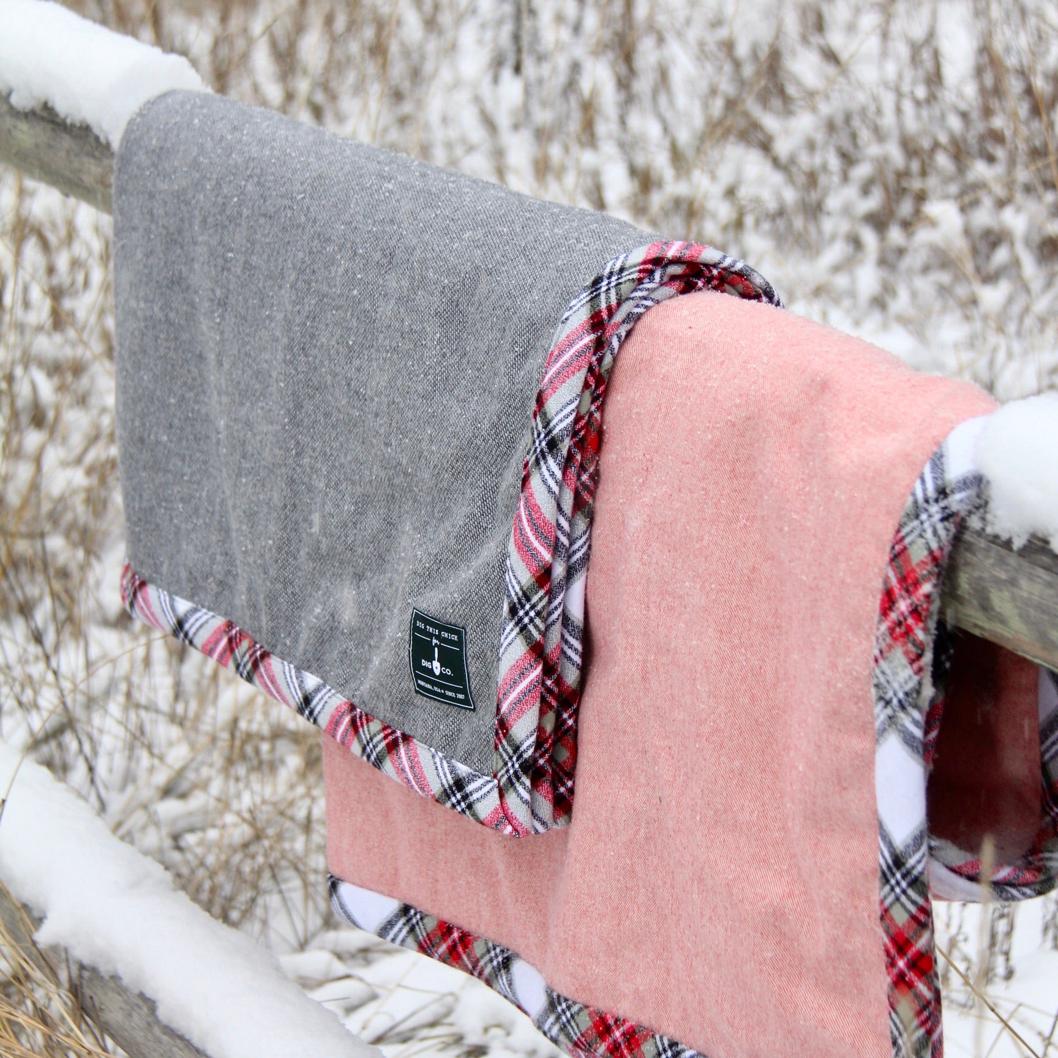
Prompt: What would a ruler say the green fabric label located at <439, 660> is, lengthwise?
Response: Approximately 6.0 centimeters

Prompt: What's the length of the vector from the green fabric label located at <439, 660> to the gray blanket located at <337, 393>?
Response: Approximately 17.4 centimeters

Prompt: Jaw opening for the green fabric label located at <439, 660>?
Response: Approximately 3.3 centimeters

